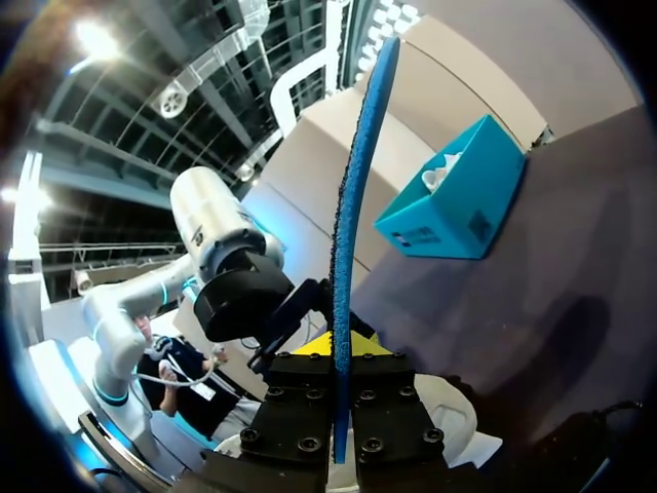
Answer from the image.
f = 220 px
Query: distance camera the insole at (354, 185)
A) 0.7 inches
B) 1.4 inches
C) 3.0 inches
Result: C)
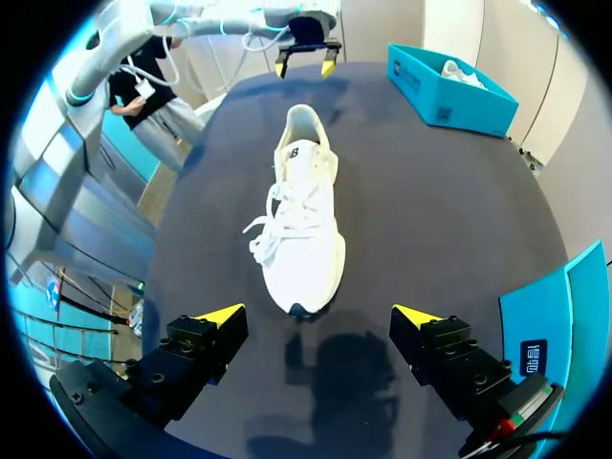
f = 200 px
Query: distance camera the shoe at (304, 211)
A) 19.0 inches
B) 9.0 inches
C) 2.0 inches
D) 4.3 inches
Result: B)
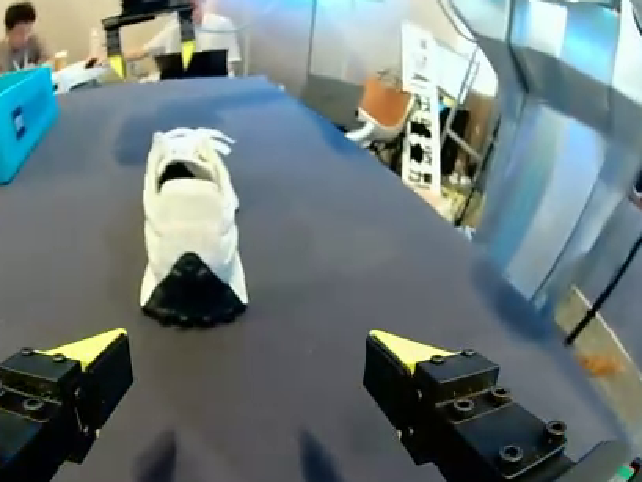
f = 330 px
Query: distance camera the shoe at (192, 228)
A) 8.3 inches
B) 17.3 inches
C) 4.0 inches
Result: A)
